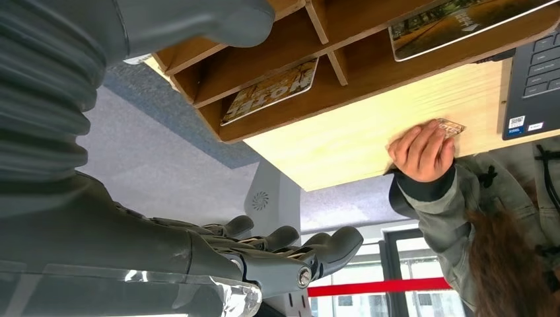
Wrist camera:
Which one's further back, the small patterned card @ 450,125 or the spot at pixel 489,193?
the spot at pixel 489,193
